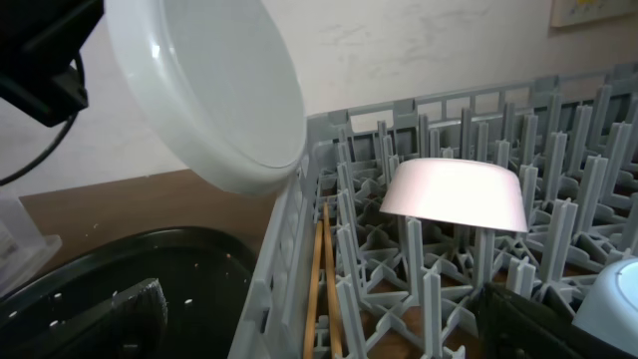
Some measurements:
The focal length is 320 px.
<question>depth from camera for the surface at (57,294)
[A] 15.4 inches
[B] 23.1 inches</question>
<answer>[A]</answer>
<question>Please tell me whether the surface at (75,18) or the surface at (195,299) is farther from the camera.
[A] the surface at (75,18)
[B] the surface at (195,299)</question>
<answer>[B]</answer>
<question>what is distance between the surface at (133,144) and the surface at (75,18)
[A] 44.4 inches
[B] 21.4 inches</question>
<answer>[B]</answer>
